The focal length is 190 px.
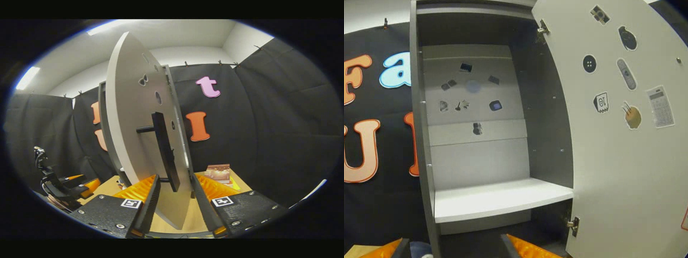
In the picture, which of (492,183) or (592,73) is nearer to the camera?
(592,73)

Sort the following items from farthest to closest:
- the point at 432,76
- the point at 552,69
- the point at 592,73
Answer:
1. the point at 432,76
2. the point at 552,69
3. the point at 592,73

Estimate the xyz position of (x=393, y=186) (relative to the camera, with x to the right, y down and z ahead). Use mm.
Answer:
(-498, 266, 635)

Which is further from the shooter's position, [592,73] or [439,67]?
[439,67]

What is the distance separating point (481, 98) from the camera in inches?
26.72

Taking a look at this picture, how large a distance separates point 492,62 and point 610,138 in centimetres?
55.5

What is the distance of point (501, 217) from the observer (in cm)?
61.4

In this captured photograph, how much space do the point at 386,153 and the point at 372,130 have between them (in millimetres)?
137

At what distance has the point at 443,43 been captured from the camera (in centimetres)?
62.6

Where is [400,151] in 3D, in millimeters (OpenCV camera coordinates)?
(-468, 98, 671)

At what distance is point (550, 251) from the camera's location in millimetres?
426

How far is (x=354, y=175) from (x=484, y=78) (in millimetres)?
723

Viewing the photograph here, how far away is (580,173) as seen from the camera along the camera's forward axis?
0.429m

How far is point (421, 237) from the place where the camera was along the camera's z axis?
641mm

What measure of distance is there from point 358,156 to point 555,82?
2.689 ft

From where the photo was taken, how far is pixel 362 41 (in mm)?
700

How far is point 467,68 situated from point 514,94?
0.691ft

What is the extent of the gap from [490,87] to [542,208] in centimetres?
51.6

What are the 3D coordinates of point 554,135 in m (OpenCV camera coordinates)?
(0.112, 0.019, 0.545)

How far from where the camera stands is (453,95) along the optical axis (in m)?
0.642

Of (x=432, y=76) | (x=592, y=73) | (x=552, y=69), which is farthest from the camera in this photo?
(x=432, y=76)

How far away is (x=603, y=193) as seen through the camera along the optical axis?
0.353 metres

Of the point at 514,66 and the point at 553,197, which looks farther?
the point at 514,66
